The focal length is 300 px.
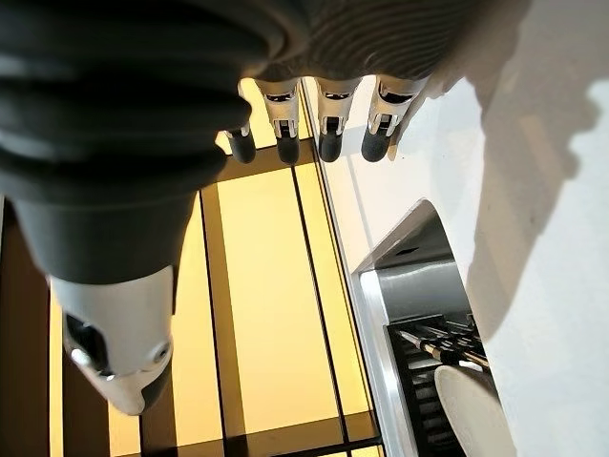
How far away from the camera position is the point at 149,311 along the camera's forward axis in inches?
2.68

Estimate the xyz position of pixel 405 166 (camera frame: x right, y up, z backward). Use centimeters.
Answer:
(4.4, 2.7, -13.7)

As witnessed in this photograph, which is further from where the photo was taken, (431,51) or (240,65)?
(431,51)

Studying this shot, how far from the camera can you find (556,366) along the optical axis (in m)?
0.08

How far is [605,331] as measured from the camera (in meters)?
0.06

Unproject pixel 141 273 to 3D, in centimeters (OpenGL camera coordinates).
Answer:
(-3.3, -0.9, -6.0)

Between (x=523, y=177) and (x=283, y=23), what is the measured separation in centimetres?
6.7

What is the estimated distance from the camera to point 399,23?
7.6 centimetres

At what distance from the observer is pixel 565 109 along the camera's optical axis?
0.06 metres

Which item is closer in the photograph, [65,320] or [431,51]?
[65,320]

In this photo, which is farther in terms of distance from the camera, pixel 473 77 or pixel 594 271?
pixel 473 77

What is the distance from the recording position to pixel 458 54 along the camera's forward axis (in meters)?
0.09

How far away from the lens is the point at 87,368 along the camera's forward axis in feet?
0.23

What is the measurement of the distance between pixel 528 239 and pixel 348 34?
0.07 m

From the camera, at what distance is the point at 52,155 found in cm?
5.0

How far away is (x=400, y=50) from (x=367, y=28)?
0.048 feet

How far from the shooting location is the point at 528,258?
0.08 metres

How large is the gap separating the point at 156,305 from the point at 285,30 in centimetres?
6.6

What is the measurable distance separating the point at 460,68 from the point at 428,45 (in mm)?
14

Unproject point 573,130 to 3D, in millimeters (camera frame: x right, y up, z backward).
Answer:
(53, 19, -63)

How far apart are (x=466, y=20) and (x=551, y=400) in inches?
4.10
